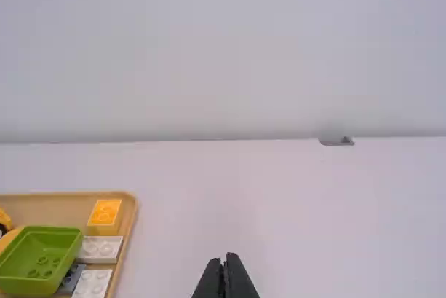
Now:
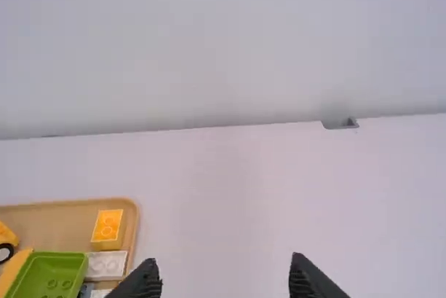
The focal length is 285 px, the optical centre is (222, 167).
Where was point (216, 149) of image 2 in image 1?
[216, 157]
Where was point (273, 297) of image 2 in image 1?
[270, 286]
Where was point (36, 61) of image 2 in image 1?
[53, 68]
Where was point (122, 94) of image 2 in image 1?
[130, 104]
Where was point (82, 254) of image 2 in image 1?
[77, 230]
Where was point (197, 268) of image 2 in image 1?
[192, 257]
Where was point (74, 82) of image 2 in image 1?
[86, 90]
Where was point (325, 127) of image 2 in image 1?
[322, 143]
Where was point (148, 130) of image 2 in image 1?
[151, 141]
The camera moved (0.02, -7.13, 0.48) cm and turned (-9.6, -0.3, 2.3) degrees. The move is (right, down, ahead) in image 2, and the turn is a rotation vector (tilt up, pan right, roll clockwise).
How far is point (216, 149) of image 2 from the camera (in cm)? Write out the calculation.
Match in image 1: (216, 157)
Lens distortion: small
Without the rotation = (216, 157) rotated by (9.6, 0.3, -2.3) degrees = (216, 109)
Shift in y = 109 - 149 = -40 px
Pixels from centre = 109 - 167 = -58 px
Depth = (focal length * move down - pixels from centre * move ahead) / shift = (285 * (-7.13) - (-58) * 0.48) / (-40) = (-2032.05 - (-27.84)) / (-40) = -2004.21 / (-40) = 50.1 cm
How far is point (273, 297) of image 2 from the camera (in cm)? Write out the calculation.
Match in image 1: (270, 286)
Lens distortion: small
Without the rotation = (270, 286) rotated by (9.6, 0.3, -2.3) degrees = (273, 231)
Shift in y = 231 - 297 = -66 px
Pixels from centre = 231 - 167 = 64 px
Depth = (focal length * move down - pixels from centre * move ahead) / shift = (285 * (-7.13) - 64 * 0.48) / (-66) = (-2032.05 - 30.72) / (-66) = -2062.77 / (-66) = 31.3 cm
